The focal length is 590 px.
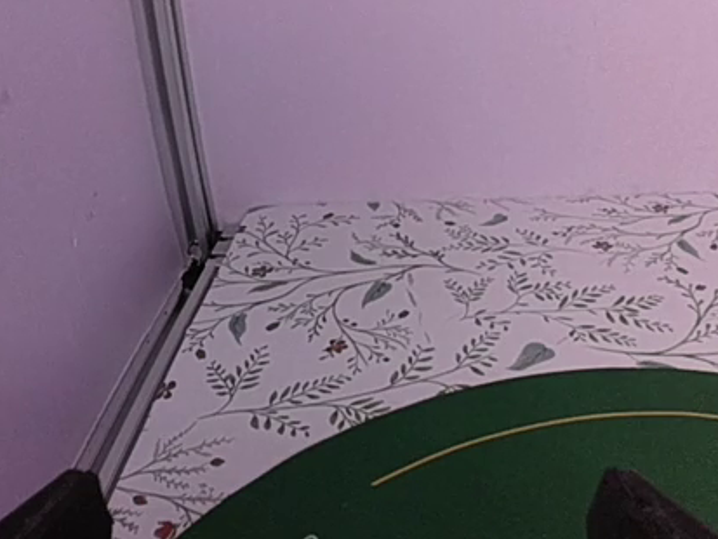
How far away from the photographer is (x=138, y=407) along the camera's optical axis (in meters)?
0.328

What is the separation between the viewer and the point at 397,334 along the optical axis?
0.366 meters

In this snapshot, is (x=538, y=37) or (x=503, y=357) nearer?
(x=503, y=357)

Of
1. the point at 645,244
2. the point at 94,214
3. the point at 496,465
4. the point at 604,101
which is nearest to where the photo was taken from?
the point at 496,465

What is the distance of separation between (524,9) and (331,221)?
0.235m

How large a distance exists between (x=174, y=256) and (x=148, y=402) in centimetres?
19.2

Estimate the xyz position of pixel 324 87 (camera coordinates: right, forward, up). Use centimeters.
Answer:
(-2.8, 46.8, 14.8)

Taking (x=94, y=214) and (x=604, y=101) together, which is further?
(x=604, y=101)

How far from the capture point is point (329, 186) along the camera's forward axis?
0.517m

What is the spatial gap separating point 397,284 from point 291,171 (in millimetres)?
164

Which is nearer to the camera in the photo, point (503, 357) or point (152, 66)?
point (503, 357)

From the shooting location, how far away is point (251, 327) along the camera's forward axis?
38.0 cm

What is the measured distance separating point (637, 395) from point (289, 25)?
14.39 inches

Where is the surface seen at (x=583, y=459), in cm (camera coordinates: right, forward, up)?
(10.9, 26.7, -9.4)

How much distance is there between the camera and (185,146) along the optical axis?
48.2 cm

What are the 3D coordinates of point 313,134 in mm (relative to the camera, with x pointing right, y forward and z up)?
(-38, 491, 114)

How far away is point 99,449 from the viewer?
31.2cm

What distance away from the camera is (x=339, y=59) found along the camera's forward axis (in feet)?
1.490

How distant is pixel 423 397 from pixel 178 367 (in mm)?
149

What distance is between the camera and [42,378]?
0.311 meters

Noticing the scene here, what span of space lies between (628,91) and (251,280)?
1.127ft

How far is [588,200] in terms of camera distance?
494 mm

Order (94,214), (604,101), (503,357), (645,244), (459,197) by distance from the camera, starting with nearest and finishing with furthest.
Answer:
(503,357), (94,214), (645,244), (604,101), (459,197)
